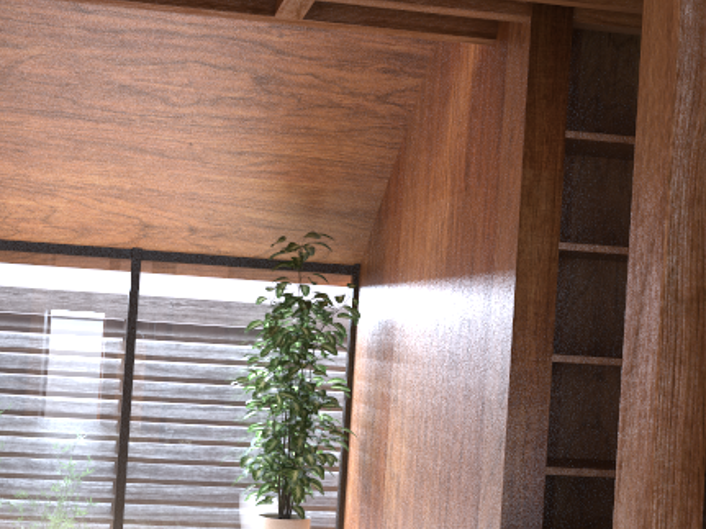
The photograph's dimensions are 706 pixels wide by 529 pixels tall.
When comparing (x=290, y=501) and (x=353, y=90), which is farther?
(x=290, y=501)

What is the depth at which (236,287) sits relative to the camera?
770cm

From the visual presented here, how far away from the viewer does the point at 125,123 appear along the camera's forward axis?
22.1ft

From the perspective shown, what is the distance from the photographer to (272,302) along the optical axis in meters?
7.24

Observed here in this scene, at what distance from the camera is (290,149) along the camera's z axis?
694 cm

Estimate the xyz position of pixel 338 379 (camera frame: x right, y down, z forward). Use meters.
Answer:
(-0.07, 0.58, 7.35)

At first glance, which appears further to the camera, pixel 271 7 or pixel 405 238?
pixel 405 238

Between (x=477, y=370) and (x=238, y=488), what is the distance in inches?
109

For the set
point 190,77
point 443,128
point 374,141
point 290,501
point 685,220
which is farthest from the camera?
point 290,501

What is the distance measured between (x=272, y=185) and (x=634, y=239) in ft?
18.8

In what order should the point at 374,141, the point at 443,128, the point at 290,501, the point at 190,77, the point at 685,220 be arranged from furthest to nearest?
1. the point at 290,501
2. the point at 374,141
3. the point at 190,77
4. the point at 443,128
5. the point at 685,220

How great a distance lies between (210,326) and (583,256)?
9.82ft

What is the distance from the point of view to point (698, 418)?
142 cm

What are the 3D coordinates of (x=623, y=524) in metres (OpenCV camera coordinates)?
(0.28, 0.27, 1.47)

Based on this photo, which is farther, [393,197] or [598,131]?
[393,197]

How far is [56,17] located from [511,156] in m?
2.22

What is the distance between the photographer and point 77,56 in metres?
6.35

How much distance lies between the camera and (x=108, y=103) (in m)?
6.62

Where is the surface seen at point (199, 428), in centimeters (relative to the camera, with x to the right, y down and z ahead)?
(-81, 86, 764)

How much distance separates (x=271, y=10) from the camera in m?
5.18

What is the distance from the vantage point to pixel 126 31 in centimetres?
622

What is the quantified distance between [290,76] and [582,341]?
6.49 feet

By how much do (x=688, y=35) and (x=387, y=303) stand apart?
5.56 meters
